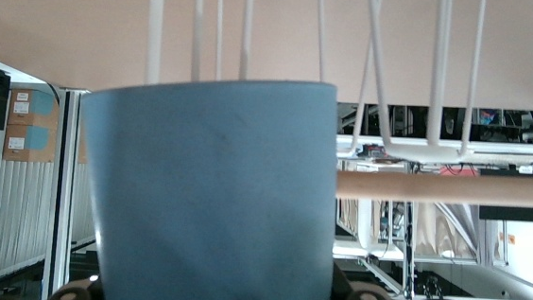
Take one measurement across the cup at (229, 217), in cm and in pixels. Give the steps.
Physical size ≈ 7.0 cm
Opposite edges: (94, 217), (334, 217)
Size in the image = 334 − 94 = 240 px
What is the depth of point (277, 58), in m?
0.55
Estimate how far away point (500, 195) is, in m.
0.17
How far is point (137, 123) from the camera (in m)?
0.09
